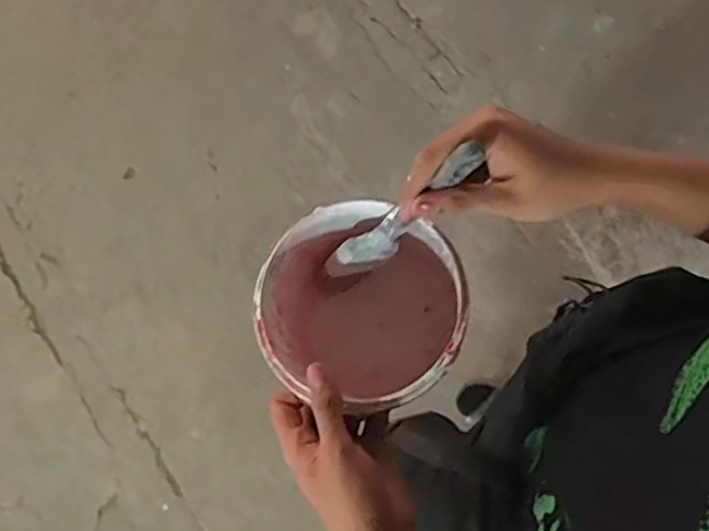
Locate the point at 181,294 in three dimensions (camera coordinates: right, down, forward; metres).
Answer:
(-0.398, 0.063, 1.620)

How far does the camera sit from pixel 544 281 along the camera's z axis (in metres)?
1.568

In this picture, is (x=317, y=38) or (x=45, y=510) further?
(x=317, y=38)

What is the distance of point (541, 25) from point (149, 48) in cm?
102.4

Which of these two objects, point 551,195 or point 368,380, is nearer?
point 551,195

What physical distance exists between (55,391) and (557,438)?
135.6cm

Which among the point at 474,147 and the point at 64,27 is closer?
the point at 474,147

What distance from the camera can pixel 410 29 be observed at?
174.9 centimetres

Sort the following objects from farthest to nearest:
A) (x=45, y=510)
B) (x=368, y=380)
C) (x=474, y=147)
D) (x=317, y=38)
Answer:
(x=317, y=38) > (x=45, y=510) > (x=368, y=380) > (x=474, y=147)

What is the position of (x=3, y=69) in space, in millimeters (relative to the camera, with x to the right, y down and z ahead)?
(-860, -490, 1700)

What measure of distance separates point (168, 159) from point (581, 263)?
1.040m

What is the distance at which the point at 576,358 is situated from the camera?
0.537 meters

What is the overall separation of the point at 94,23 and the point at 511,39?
1067 millimetres

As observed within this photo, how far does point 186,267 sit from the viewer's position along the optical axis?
163.8 centimetres

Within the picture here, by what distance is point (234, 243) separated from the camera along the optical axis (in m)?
1.653

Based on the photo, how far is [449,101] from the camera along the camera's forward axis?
1692 millimetres

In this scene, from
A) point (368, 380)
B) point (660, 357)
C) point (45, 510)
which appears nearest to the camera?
point (660, 357)

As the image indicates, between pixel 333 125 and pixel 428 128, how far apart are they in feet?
0.789

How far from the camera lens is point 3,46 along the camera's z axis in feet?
5.570

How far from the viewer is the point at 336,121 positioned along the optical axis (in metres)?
1.674

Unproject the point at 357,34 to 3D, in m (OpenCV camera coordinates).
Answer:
(0.013, -0.608, 1.724)

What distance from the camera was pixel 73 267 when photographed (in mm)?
1643

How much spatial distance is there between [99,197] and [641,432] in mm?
1462
